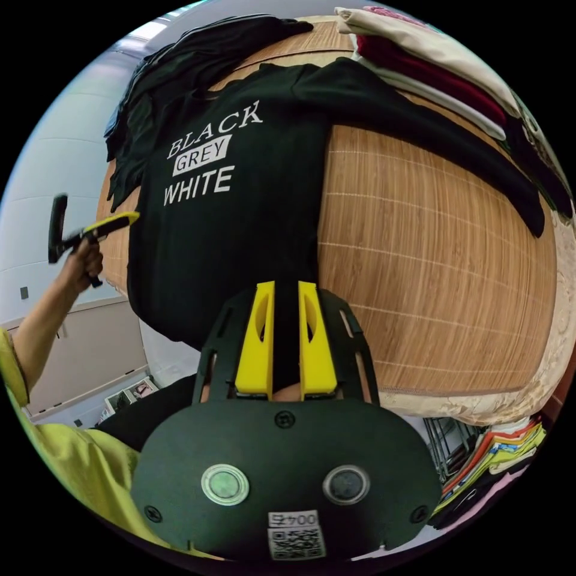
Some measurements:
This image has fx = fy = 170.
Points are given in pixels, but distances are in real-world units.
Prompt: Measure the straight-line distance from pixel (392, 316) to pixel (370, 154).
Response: The straight-line distance between pixel (392, 316) and pixel (370, 154) is 248 mm.

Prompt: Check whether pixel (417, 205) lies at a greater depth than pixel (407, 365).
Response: nope

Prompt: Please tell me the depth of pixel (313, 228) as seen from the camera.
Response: Pixel (313, 228) lies at roughly 225 mm from the camera.

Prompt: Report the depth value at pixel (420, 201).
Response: Pixel (420, 201) lies at roughly 173 mm from the camera.

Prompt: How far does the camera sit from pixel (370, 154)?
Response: Pixel (370, 154) is at a depth of 185 mm.

